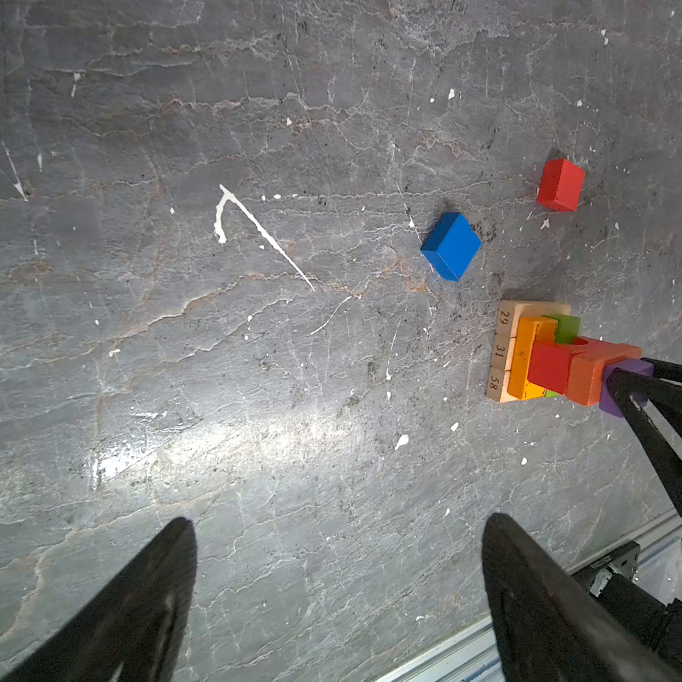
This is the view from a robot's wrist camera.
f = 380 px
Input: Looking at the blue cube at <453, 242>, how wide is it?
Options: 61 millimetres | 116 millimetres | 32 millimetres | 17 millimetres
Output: 32 millimetres
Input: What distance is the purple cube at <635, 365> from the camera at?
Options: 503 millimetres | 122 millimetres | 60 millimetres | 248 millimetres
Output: 248 millimetres
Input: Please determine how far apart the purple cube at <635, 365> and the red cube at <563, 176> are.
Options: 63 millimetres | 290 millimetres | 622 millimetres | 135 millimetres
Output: 135 millimetres
